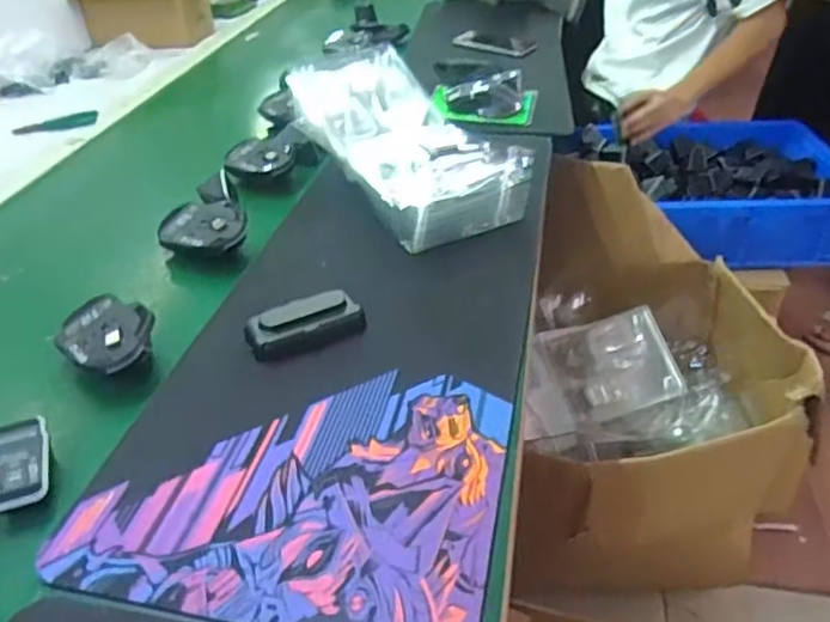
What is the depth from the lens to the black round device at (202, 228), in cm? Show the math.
Edges: (157, 229), (246, 228)
Real size across the view ≈ 10.0 cm
Size in pixels = √((246 - 157)² + (229 - 228)²) = 89 px
Focal length ≈ 720 px
Distance = focal length · real size / size in pixels = 720 · 10.0 / 89 = 80.9 cm
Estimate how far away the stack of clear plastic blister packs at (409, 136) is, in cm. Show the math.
Edges: (339, 53), (493, 229)
Real size across the view ≈ 29.6 cm
Size in pixels = √((493 - 339)² + (229 - 53)²) = 234 px
Distance = focal length · real size / size in pixels = 720 · 29.6 / 234 = 91.1 cm
